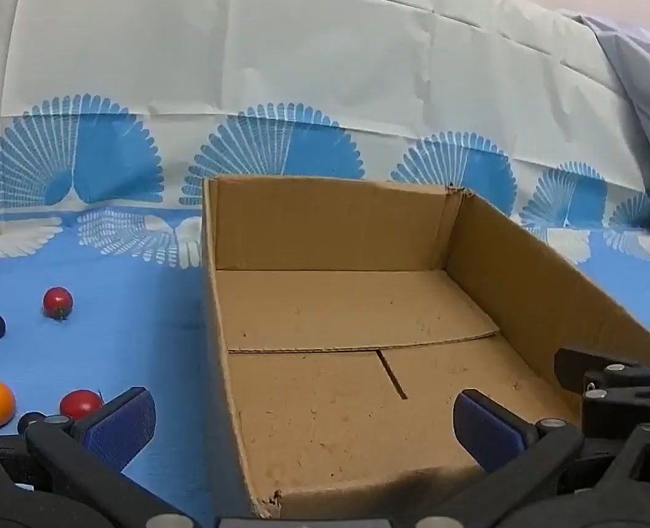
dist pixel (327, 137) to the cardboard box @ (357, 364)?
Approximately 40.1 centimetres
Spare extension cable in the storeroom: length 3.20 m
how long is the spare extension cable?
3.20 m
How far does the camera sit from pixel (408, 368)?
Approximately 37.7 centimetres
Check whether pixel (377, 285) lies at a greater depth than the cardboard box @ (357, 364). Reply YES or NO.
YES
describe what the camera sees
An empty open cardboard box sits between two dark gripper fingers on a blue and white shell-patterned cloth, with a few small red, orange and dark round items on the left.
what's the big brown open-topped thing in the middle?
a cardboard box
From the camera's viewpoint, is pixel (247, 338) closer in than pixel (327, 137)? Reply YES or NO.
YES
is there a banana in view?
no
